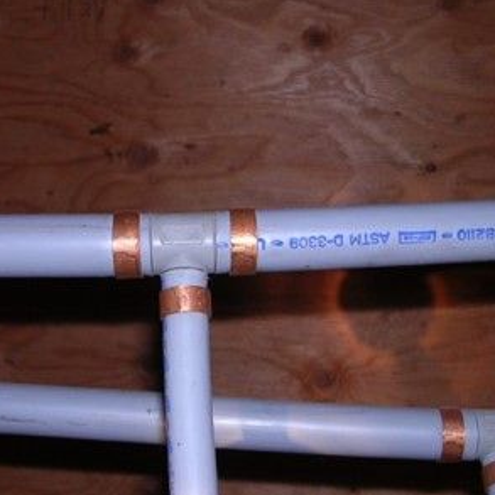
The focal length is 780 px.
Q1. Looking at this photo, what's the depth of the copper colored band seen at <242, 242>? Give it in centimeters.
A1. 34.0 cm

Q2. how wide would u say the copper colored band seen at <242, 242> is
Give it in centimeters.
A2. 1.1 cm

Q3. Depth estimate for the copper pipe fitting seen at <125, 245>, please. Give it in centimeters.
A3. 33.8 cm

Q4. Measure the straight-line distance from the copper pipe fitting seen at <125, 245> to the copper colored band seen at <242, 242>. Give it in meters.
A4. 0.050 m

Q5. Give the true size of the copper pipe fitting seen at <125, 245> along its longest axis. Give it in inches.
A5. 1.1 in

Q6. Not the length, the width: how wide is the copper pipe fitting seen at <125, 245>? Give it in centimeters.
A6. 1.2 cm

